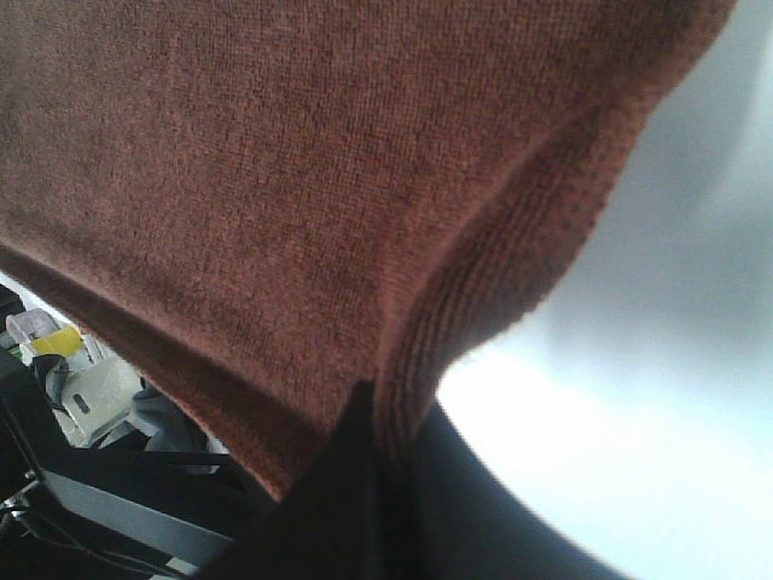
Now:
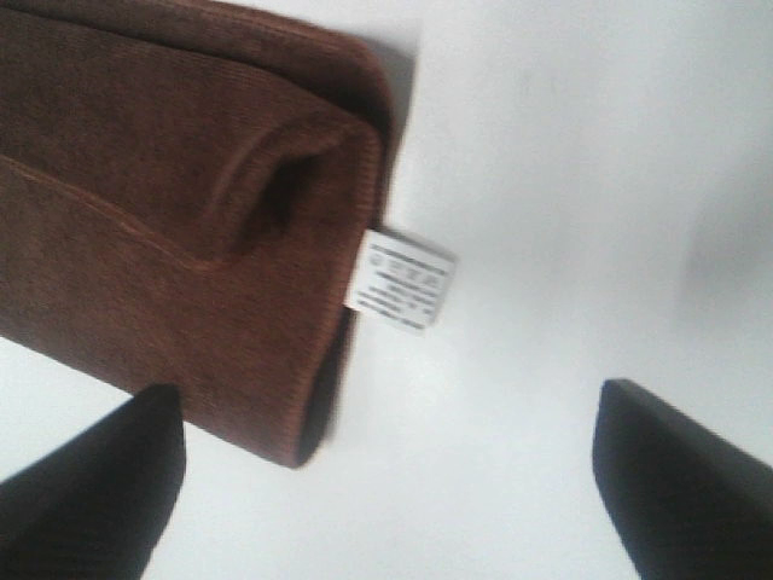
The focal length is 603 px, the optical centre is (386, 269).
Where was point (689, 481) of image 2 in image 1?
on the gripper
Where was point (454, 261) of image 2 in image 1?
out of view
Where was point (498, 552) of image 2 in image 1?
out of view
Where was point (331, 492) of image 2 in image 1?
out of view
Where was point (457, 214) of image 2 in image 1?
out of view
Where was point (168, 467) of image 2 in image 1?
on the gripper
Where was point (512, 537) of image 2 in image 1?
out of view
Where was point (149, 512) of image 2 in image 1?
on the gripper
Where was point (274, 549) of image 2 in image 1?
out of view
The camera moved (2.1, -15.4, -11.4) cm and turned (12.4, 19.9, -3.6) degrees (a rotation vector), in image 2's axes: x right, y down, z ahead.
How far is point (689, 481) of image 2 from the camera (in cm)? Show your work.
Same point in image 1: it moves with the camera, so can't triangulate
Depth ≈ 8.9 cm
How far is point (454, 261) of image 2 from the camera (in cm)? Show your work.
Same point in image 1: out of view, so can't triangulate
Depth ≈ 18.1 cm
